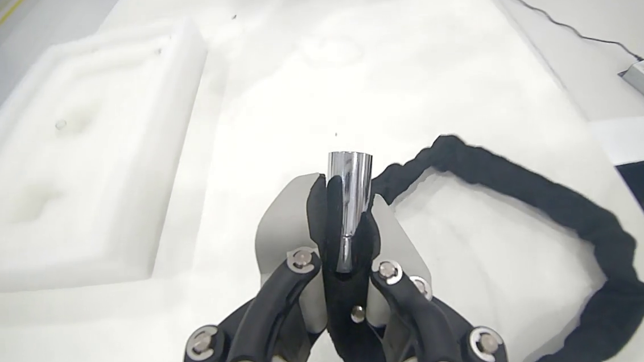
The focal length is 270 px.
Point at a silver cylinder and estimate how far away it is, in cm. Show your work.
Pixel: (353, 167)
Opposite edges: (346, 272), (350, 152)
Size in the image = √((350 − 346)² + (272 − 152)²) = 120 px
Actual size ≈ 5.0 cm
Distance from the camera = focal length × actual size ÷ size in the image = 270 × 5.0 ÷ 120 = 11.2 cm
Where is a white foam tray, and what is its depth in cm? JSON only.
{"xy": [94, 123], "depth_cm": 24.5}
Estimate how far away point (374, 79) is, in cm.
29.0
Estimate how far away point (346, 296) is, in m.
0.108
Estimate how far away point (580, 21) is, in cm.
131.7
